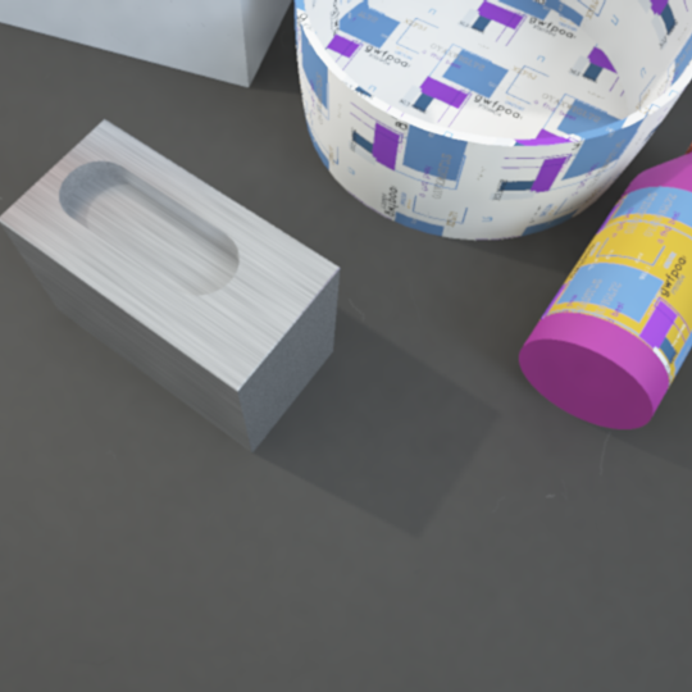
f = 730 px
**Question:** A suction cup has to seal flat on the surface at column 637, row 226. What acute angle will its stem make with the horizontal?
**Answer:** 54 deg

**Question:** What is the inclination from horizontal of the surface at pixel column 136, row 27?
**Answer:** 90 deg

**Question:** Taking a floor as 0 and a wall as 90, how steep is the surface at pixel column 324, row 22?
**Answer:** 85 deg

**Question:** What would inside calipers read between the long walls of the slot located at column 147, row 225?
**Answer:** 3 centimetres

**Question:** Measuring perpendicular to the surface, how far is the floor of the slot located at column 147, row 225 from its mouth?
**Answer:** 1 centimetre

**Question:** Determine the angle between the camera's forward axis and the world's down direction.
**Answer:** 24 deg

